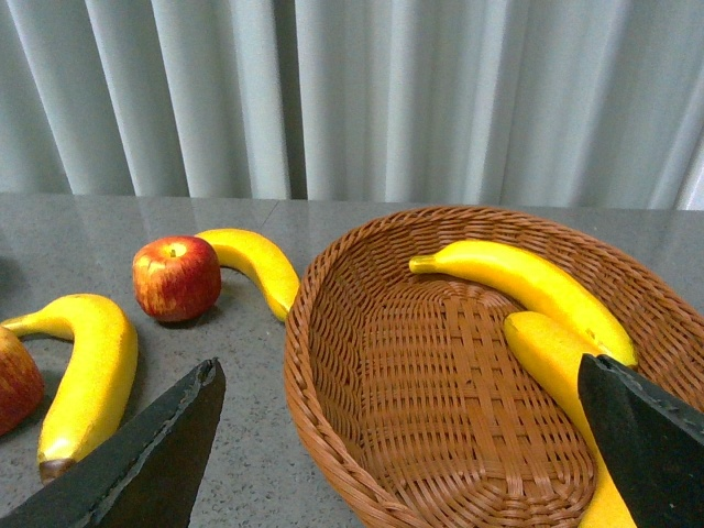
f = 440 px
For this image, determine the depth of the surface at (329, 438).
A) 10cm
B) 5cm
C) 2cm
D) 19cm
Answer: D)
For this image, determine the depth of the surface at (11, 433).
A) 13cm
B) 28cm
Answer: B)
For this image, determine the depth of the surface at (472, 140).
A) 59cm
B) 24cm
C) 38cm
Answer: A)
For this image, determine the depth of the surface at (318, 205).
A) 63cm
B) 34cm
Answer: A)
